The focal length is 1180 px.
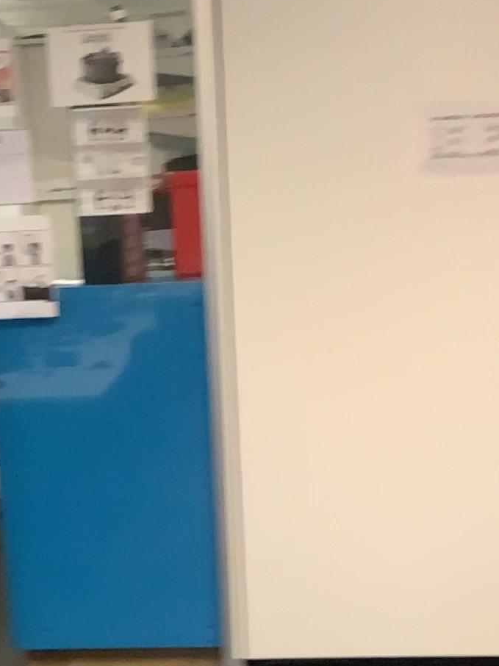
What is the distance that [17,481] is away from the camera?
11.8 ft

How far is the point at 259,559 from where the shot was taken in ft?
11.7

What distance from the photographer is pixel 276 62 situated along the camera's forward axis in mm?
3393

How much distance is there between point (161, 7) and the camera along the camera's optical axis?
3781mm

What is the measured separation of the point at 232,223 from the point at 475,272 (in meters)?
0.71

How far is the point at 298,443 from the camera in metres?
3.52

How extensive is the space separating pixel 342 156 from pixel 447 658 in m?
1.55

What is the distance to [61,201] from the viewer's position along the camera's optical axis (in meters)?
3.46

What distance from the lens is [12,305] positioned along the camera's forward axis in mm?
3529

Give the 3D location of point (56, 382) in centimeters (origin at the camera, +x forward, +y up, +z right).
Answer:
(355, -15, -59)

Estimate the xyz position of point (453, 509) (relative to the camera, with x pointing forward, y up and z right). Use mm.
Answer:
(3533, -528, 609)

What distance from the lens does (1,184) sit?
346cm

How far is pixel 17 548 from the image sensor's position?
11.8 ft

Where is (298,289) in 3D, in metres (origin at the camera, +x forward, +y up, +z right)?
(3.47, 0.13, 0.14)
